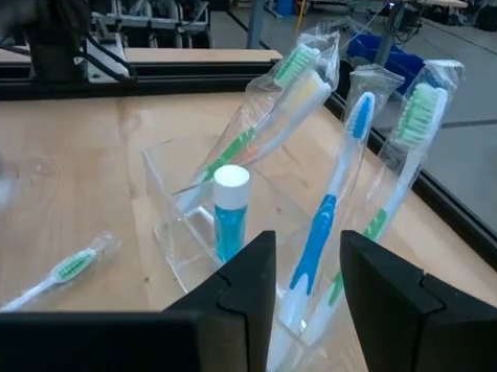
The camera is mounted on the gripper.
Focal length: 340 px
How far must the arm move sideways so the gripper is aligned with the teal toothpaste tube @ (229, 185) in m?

0.037 left

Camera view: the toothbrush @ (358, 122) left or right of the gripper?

right

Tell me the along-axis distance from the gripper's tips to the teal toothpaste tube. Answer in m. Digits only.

0.094

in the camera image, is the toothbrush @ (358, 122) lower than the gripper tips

no

